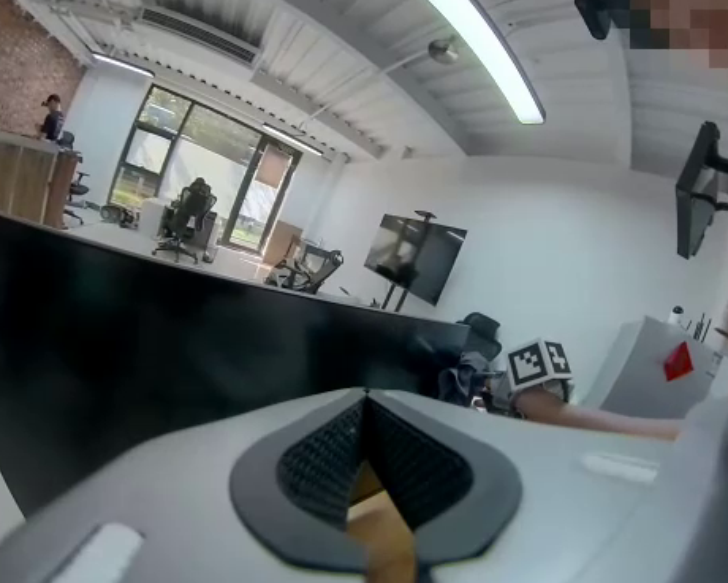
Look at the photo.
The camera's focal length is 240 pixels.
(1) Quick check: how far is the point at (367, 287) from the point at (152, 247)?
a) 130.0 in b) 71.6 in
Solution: a
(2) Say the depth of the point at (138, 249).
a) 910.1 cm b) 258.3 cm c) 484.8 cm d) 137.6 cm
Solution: b
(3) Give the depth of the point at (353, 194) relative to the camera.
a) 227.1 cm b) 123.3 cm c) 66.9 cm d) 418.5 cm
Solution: d
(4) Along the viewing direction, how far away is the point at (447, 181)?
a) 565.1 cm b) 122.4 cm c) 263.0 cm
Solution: c
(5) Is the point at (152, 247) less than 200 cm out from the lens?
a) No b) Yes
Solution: a
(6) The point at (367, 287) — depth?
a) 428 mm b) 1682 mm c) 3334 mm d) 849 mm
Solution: c
